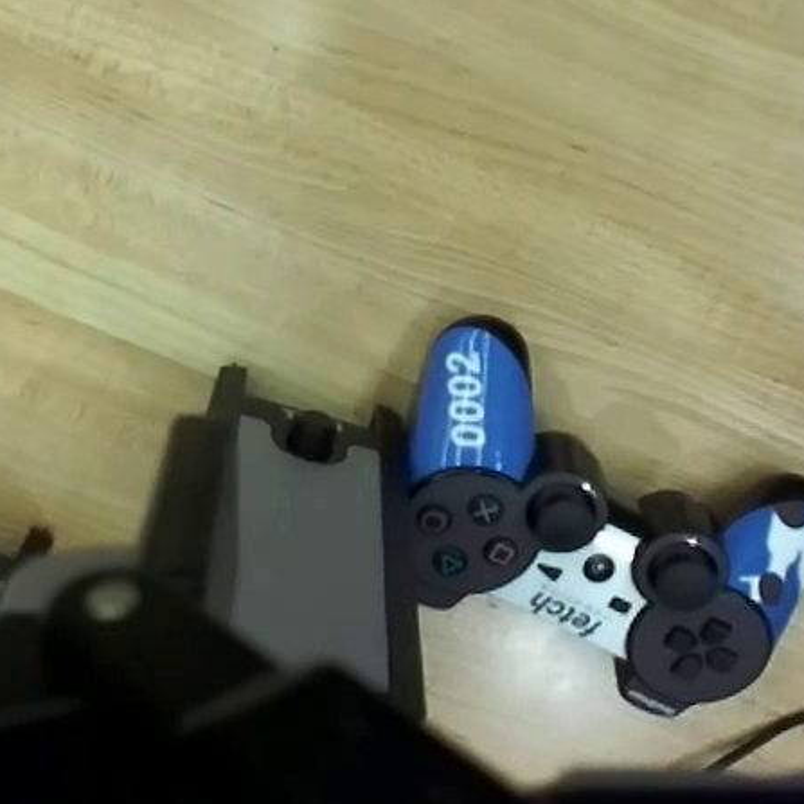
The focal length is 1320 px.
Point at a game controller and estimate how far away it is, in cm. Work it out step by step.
Pixel: (664, 587)
Opposite edges: (412, 436), (786, 626)
Size in pixels = √((786 - 412)² + (626 - 436)²) = 419 px
Physical size ≈ 14.0 cm
Distance from the camera = focal length × physical size / size in pixels = 1320 × 14.0 / 419 = 44.1 cm
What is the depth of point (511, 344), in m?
0.44
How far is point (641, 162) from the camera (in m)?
0.44
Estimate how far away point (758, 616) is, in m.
0.43
